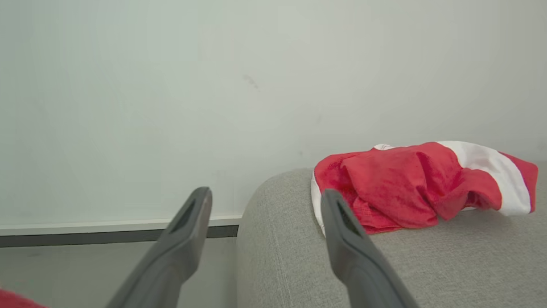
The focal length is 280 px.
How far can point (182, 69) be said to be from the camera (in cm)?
58.3

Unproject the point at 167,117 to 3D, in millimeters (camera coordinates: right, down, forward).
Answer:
(-235, -80, 618)

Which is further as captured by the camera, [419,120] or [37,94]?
[419,120]

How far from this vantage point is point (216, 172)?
2.271ft

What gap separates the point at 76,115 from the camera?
0.587 meters

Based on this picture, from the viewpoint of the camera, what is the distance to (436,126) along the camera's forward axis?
2.369 feet

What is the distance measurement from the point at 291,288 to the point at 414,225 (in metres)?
0.146

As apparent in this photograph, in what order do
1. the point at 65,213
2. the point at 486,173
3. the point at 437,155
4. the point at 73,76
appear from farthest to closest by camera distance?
the point at 65,213
the point at 73,76
the point at 437,155
the point at 486,173

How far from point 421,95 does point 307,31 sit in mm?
320

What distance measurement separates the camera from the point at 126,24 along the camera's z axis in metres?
0.536

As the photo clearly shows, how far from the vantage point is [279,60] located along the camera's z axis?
1.984 feet

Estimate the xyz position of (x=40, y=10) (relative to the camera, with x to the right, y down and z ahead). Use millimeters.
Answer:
(-427, -263, 504)

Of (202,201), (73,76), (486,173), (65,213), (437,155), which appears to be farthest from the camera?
(65,213)

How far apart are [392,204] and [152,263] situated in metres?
0.272

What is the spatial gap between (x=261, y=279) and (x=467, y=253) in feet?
0.686

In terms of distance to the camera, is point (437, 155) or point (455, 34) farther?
point (455, 34)

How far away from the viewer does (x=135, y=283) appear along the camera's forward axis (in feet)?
0.212

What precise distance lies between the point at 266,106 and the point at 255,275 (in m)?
0.412

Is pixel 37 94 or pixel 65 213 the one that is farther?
pixel 65 213

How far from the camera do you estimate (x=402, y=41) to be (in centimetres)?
62.2

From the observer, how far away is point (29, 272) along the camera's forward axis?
62.1 centimetres

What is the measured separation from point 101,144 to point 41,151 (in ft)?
0.432

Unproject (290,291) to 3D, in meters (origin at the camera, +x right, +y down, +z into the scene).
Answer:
(0.016, 0.133, 0.258)
